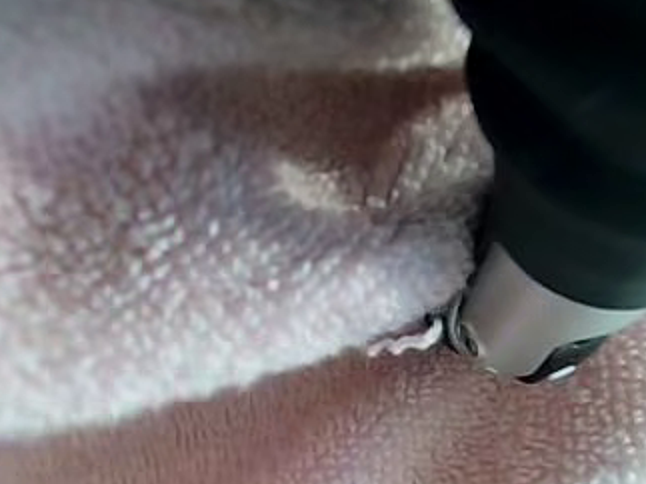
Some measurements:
[request] I'd like the distance from the camera to point column 187, row 477. A rough figure will do.
[reply] 113 millimetres
[request] How far from the camera would you say point column 337, row 473 is? A rough figure will do.
[reply] 103 millimetres
[request] How far do you reckon point column 37, row 65 is from point column 567, row 97? A rough figure will do.
[reply] 69 millimetres
[request] the depth at point column 355, row 395? A rough figure will do.
[reply] 105 millimetres
